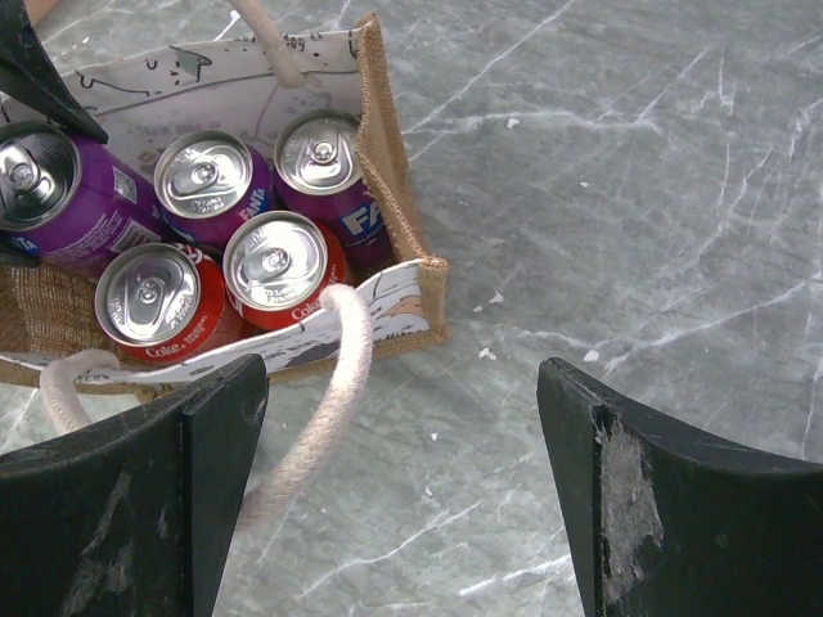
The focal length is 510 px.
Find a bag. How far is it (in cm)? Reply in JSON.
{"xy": [161, 95], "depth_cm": 25.4}
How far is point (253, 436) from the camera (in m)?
0.137
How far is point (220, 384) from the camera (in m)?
0.114
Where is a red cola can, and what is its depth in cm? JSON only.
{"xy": [161, 302], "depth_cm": 25.3}
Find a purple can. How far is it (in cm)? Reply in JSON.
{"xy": [75, 208], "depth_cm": 22.8}
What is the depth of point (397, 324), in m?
0.312
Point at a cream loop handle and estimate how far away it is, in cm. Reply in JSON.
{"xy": [264, 22], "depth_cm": 22.7}
